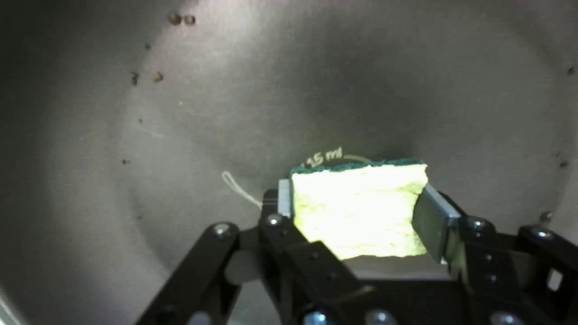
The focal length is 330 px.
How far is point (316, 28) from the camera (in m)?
0.140
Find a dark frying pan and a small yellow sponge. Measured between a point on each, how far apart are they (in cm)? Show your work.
Dark frying pan: pixel (203, 136), depth ≈ 16.5 cm
Small yellow sponge: pixel (356, 208), depth ≈ 15.6 cm
Gap in the image plane ≈ 8.2 cm
Depth gap = 16.5 - 15.6 = 0.9 cm
Total distance = √(gap in the image plane² + depth gap²) = √(8.2² + 0.9²) = 8.2 cm
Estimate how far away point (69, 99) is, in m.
0.154
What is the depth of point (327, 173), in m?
0.154
